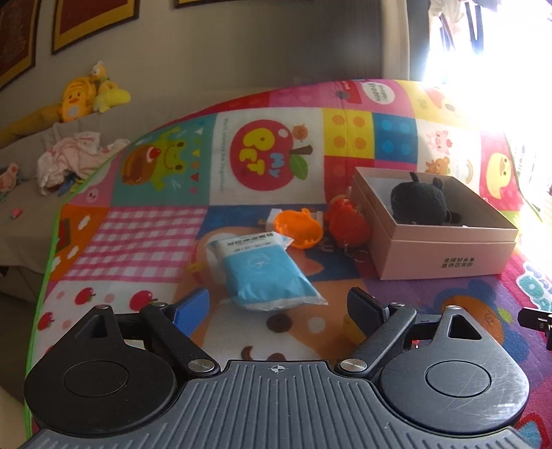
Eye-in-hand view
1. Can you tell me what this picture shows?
A black gripper reaches over a colorful patterned play mat holding a blue and white packet, some small orange and red objects, and an open box with a dark item inside, with a sofa and plush toys behind.
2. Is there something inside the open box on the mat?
Yes, there is a dark item inside the box.
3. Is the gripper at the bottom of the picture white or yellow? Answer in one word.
Black
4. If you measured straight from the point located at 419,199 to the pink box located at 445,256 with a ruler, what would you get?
around 0.109 meters
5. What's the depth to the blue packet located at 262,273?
around 0.211 meters
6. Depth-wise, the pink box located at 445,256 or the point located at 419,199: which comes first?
the pink box
